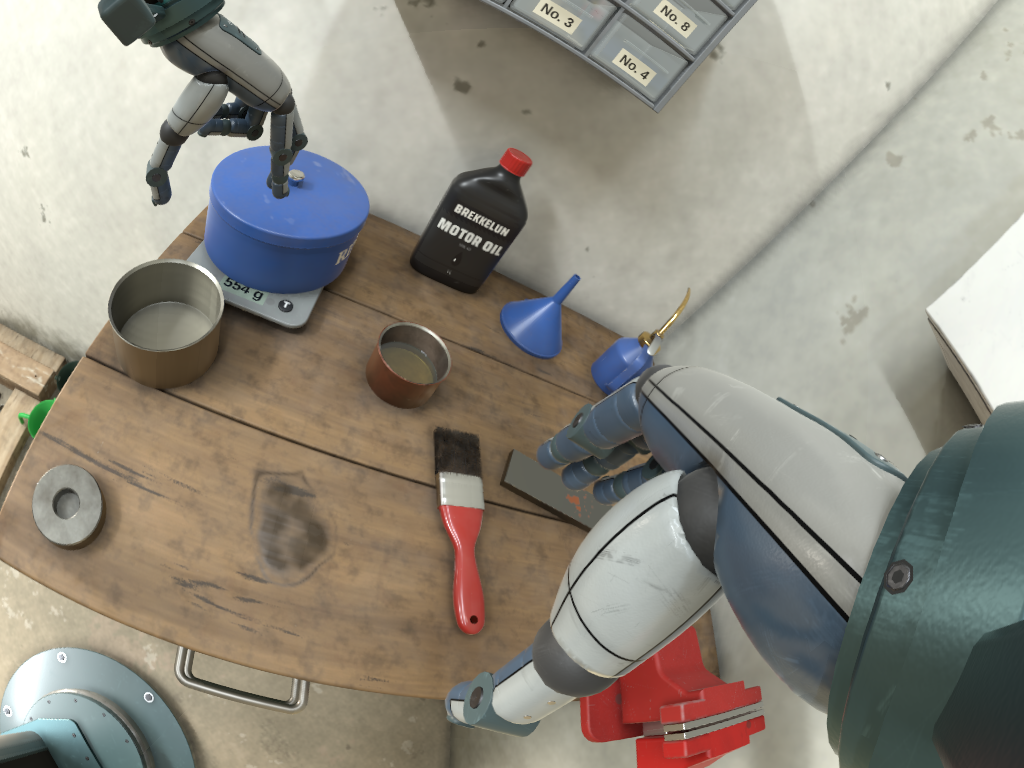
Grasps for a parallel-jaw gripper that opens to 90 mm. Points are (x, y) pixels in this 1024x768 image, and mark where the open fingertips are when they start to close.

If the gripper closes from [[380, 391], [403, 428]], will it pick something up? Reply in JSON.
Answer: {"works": false, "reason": "finger_hits_object"}

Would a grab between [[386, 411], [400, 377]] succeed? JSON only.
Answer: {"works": true}

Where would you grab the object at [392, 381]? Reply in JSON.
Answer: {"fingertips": [[361, 365], [431, 406]]}

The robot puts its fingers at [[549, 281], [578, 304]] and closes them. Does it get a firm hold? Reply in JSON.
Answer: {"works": true}

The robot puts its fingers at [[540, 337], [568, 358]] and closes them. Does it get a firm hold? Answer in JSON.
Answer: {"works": false, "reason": "finger_hits_object"}

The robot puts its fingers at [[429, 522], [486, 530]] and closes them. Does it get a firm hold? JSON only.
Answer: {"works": true}

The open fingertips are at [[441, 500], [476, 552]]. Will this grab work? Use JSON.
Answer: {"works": false, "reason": "finger_hits_object"}

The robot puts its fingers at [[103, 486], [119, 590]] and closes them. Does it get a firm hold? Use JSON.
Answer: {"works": false, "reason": "finger_hits_object"}

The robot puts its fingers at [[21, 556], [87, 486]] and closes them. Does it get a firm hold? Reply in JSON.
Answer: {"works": false, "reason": "finger_hits_object"}

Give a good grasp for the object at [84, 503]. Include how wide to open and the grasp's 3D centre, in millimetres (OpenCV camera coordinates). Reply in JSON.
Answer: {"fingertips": [[37, 545], [104, 475]], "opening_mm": 90, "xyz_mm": [-358, 102, 232]}

